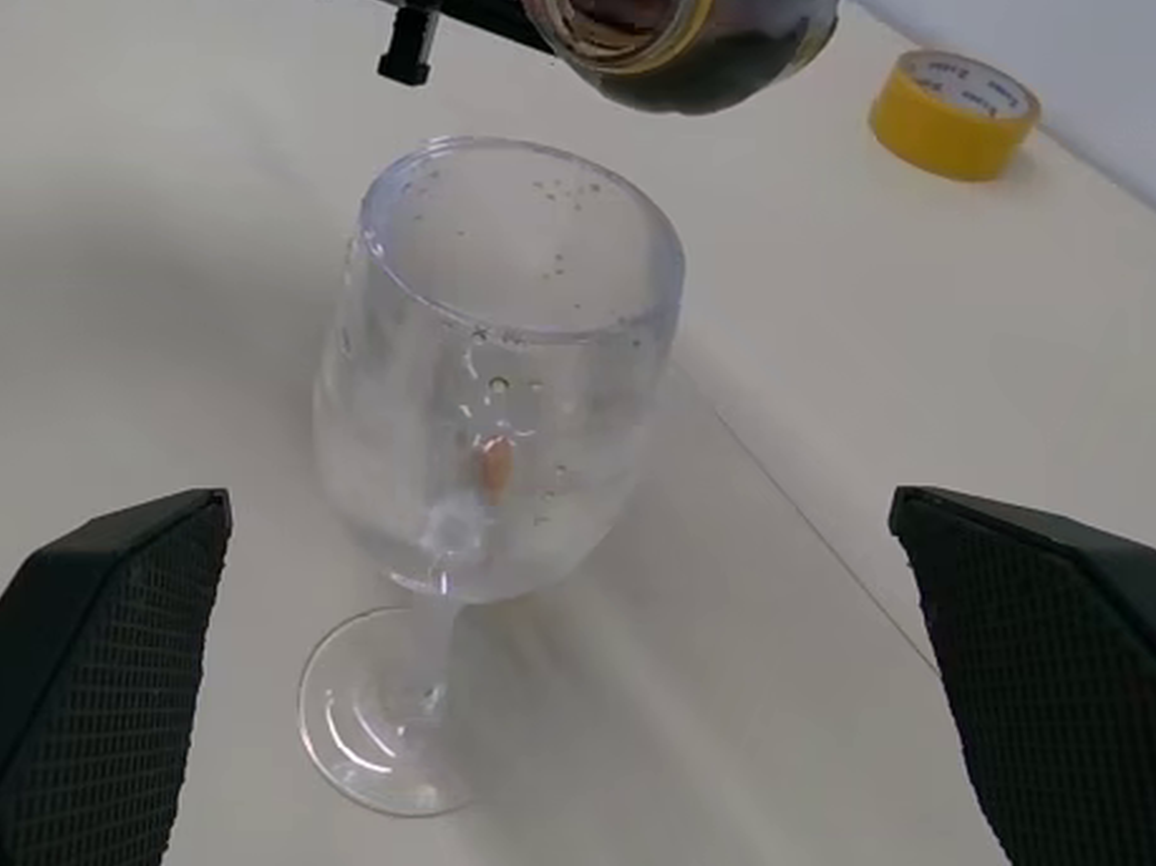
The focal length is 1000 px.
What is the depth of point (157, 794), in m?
0.08
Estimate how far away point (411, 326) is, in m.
0.18
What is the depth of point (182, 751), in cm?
8.9
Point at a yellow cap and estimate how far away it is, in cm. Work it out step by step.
Location: (953, 112)
Edge pixels: (890, 80), (1013, 149)
Size in pixels = √((1013 - 890)² + (149 - 80)²) = 141 px
True size ≈ 7.9 cm
Distance = focal length × true size / size in pixels = 1000 × 7.9 / 141 = 56.0 cm
